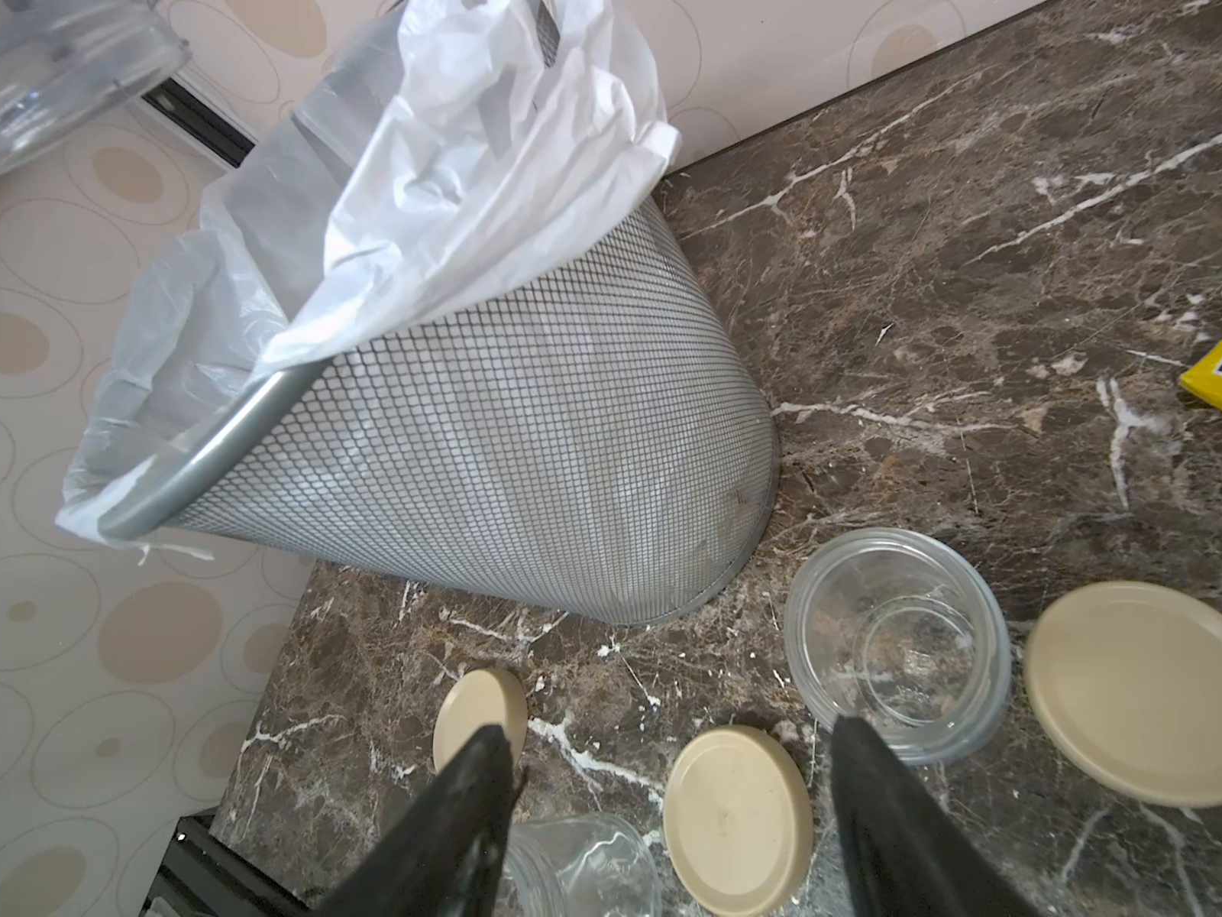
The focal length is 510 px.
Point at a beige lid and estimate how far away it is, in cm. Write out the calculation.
Position in the image: (1155, 692)
Edges: (1111, 786), (1203, 602)
Size in the image = √((1203 − 1111)² + (786 − 602)²) = 206 px
Physical size ≈ 8.1 cm
Distance = focal length × physical size ÷ size in the image = 510 × 8.1 ÷ 206 = 20.1 cm
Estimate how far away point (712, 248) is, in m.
0.501
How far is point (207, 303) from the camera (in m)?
0.260
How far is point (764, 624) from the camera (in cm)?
32.6
